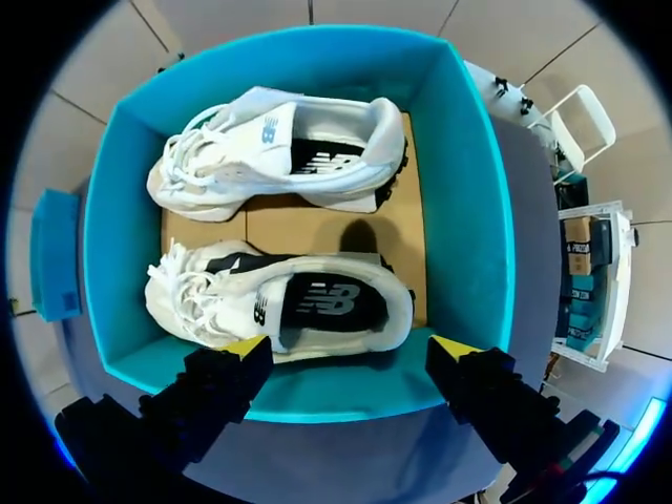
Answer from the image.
Estimate the real-world distance between pixel (271, 139) and pixel (420, 124). Roughly is fine.
=> around 181 millimetres
Of pixel (231, 327) and pixel (326, 315), which is a longer way from the camera?
=> pixel (326, 315)
How far from the camera would you say the box at (478, 210) is? Roughly is fine.
=> around 145 millimetres
